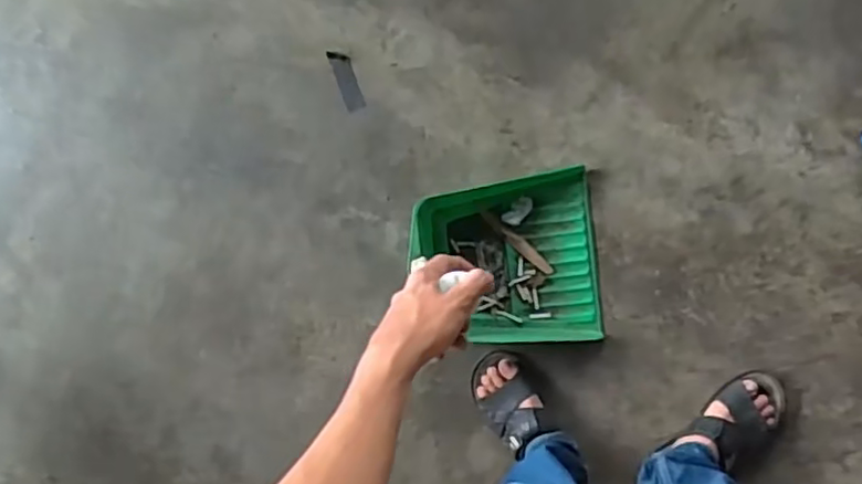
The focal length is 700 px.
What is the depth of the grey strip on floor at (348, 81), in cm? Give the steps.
Edge pixels: (335, 52), (357, 110)
Physical span ≈ 11.1 cm
Apparent span = √((357 - 335)² + (110 - 52)²) = 62 px
Depth = focal length · physical span / apparent span = 700 · 11.1 / 62 = 125.3 cm
